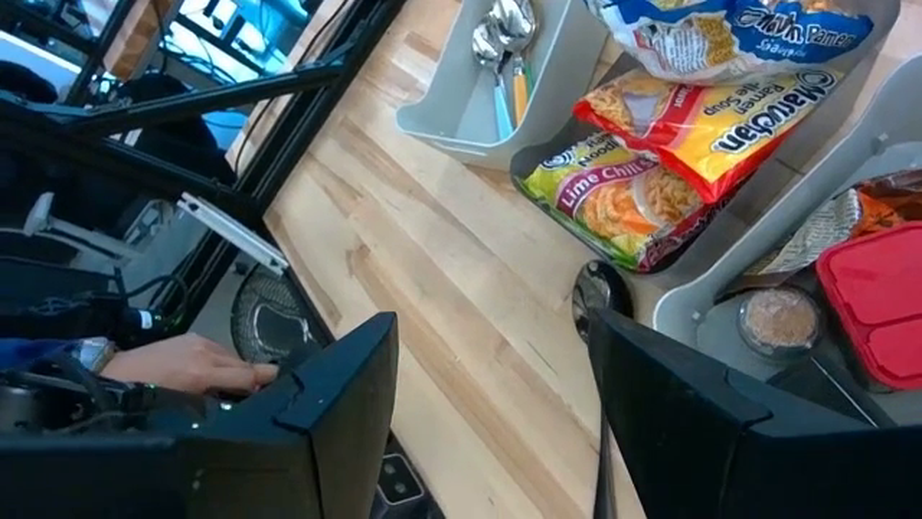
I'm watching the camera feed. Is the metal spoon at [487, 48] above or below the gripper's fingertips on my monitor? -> above
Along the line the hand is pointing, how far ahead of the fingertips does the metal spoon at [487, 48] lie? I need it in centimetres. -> 40.3cm
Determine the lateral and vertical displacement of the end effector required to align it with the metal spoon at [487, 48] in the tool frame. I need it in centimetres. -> 1.8cm to the right, 8.5cm up
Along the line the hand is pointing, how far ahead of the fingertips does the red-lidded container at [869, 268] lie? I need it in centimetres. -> 9.6cm
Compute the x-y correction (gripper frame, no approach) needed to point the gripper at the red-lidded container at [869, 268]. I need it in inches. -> 6.8in to the right, 0.9in down
